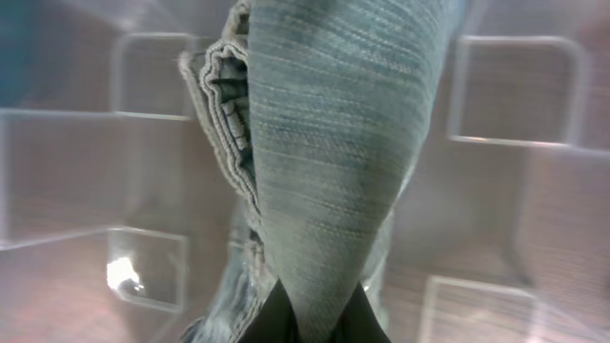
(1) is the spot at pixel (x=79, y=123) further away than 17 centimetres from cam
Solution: yes
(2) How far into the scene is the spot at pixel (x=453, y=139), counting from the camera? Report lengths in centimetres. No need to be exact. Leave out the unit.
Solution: 22
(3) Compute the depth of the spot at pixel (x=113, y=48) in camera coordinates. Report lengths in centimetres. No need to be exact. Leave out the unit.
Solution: 28
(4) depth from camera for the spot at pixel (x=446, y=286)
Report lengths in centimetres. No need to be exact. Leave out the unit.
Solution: 23
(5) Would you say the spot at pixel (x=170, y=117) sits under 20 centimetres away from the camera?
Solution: no
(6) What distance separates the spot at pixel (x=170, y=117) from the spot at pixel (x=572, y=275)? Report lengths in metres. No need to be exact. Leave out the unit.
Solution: 0.33
